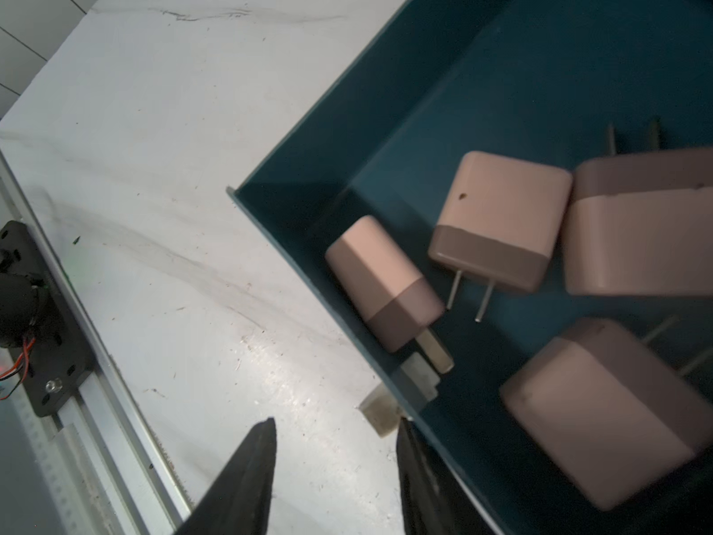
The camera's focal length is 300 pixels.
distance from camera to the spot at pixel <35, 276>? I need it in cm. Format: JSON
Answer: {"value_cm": 27}
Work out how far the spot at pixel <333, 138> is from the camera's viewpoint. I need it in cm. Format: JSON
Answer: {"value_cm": 15}
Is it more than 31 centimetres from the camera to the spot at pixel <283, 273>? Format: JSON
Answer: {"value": false}
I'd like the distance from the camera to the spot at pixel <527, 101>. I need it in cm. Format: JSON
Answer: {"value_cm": 17}
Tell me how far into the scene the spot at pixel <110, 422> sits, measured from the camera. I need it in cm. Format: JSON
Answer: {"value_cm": 25}
